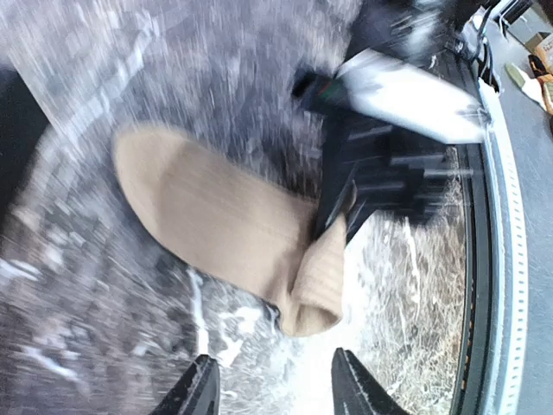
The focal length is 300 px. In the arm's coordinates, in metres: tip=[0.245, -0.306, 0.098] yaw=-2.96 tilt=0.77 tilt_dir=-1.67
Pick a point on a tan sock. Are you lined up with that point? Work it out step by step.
Tan sock: pixel (237, 226)
Spot straight below the gripper: (239, 337)
Gap right in the image ≈ -0.002 m
Gap up in the image ≈ 0.073 m
Image right, in the arm's axes = (cos(yaw), sin(yaw)) = (cos(-2.96), sin(-2.96)) = (-0.984, -0.181)
Image up, in the arm's axes = (-sin(yaw), cos(yaw)) = (0.181, -0.984)
Move = gap right * image right + gap up * image up = -0.002 * (-0.984, -0.181) + 0.073 * (0.181, -0.984) = (0.015, -0.071) m
Target = tip + move = (0.245, -0.306) + (0.015, -0.071) = (0.260, -0.377) m
Distance to move = sqrt(0.015^2 + (-0.071)^2) = 0.073 m
Lined up (within 0.02 m)? 0.073 >= 0.02, so no
